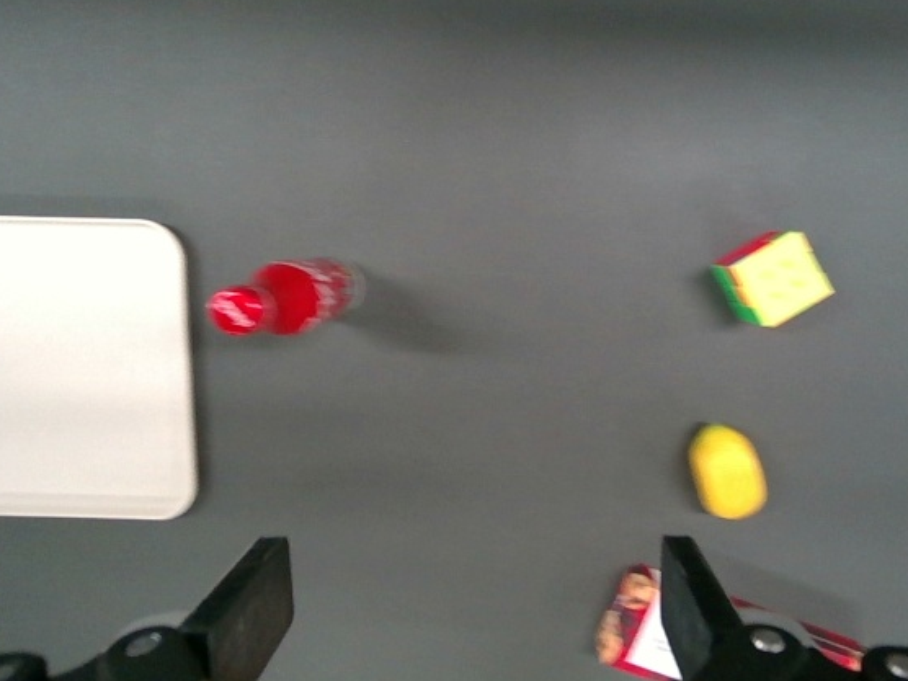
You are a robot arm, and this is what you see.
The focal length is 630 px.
### Relative to my fingertips, how far to the side is the bottle at <289, 298> (cm)? Return JSON. Count right as positive.
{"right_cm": -12.3}

### Camera distance of the bottle at <289, 298> (cm)? Return JSON.
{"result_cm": 37.8}

